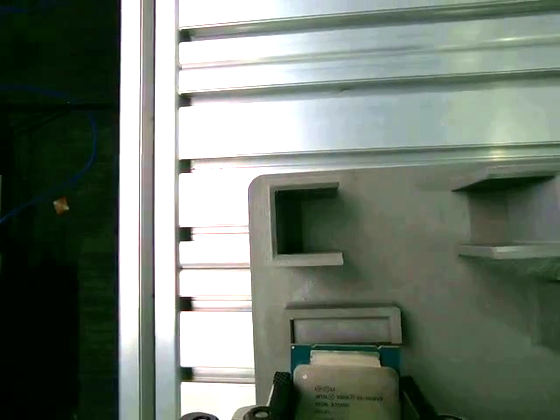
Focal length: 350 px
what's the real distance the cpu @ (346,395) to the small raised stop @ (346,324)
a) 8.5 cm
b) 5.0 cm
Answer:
b)
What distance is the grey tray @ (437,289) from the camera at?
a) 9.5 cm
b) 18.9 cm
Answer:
b)
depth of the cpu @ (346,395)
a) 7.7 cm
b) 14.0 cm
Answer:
b)
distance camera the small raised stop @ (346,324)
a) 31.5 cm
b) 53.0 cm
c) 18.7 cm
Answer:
c)
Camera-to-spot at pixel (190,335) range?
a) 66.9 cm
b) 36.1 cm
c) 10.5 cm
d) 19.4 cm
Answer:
d)
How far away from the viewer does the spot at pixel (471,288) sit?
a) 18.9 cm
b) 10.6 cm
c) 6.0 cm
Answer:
a)
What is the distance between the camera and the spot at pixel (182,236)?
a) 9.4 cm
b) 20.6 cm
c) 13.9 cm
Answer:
b)
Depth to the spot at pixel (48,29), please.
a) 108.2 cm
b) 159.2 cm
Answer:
a)
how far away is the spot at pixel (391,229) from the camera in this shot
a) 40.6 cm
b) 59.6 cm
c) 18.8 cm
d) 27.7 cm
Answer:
c)
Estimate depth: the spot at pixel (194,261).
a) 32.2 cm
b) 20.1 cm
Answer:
b)
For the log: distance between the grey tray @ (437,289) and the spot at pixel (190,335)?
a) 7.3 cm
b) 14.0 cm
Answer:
b)
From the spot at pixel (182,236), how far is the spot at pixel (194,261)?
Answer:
1.7 cm.
